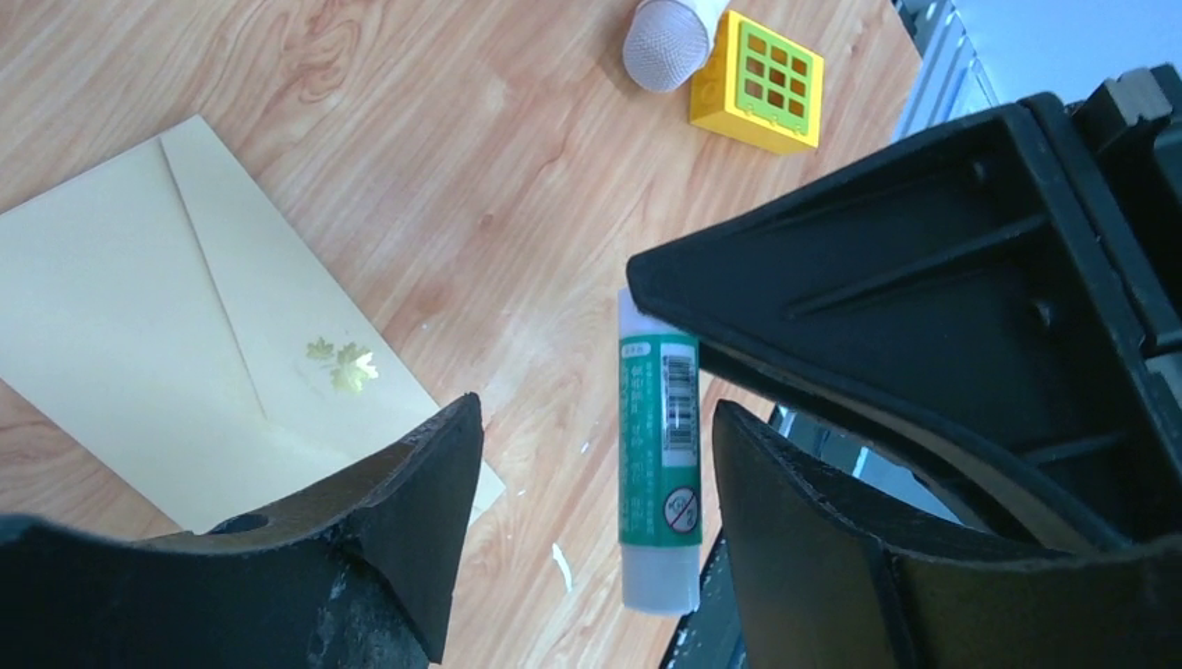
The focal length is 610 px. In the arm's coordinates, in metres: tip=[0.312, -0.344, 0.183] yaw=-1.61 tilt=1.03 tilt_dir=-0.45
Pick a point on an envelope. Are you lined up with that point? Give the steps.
Envelope: pixel (194, 351)
Spot straight below the gripper: (596, 410)
Gap right in the picture ~ -0.084 m
Gap up in the picture ~ 0.012 m
Picture right, in the arm's axes = (cos(yaw), sin(yaw)) = (cos(-1.61), sin(-1.61)) = (-0.039, -0.999)
Picture up, in the arm's axes = (-sin(yaw), cos(yaw)) = (0.999, -0.039)
Move = gap right * picture right + gap up * picture up = -0.084 * (-0.039, -0.999) + 0.012 * (0.999, -0.039) = (0.015, 0.083) m
New position = tip + move = (0.312, -0.344) + (0.015, 0.083) = (0.327, -0.261) m
Distance to move = sqrt(0.015**2 + 0.083**2) = 0.084 m
Lined up (within 0.02 m)? 0.084 >= 0.02, so no
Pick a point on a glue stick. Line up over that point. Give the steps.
Glue stick: pixel (658, 349)
Spot straight below the gripper: (596, 410)
Gap right in the picture ~ 0.005 m
Gap up in the picture ~ 0.016 m
Picture right, in the arm's axes = (cos(yaw), sin(yaw)) = (cos(-1.61), sin(-1.61)) = (-0.039, -0.999)
Picture up, in the arm's axes = (-sin(yaw), cos(yaw)) = (0.999, -0.039)
Move = gap right * picture right + gap up * picture up = 0.005 * (-0.039, -0.999) + 0.016 * (0.999, -0.039) = (0.016, -0.006) m
New position = tip + move = (0.312, -0.344) + (0.016, -0.006) = (0.328, -0.350) m
Distance to move = sqrt(0.016**2 + (-0.006)**2) = 0.017 m
Lined up to begin with (within 0.02 m)? 0.017 < 0.02, so yes
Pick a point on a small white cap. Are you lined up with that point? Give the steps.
Small white cap: pixel (662, 591)
Spot straight below the gripper: (596, 410)
Gap right in the picture ~ 0.002 m
Gap up in the picture ~ -0.037 m
Picture right, in the arm's axes = (cos(yaw), sin(yaw)) = (cos(-1.61), sin(-1.61)) = (-0.039, -0.999)
Picture up, in the arm's axes = (-sin(yaw), cos(yaw)) = (0.999, -0.039)
Move = gap right * picture right + gap up * picture up = 0.002 * (-0.039, -0.999) + (-0.037) * (0.999, -0.039) = (-0.037, -0.001) m
New position = tip + move = (0.312, -0.344) + (-0.037, -0.001) = (0.275, -0.345) m
Distance to move = sqrt((-0.037)**2 + (-0.001)**2) = 0.037 m
Lined up (within 0.02 m)? 0.037 >= 0.02, so no
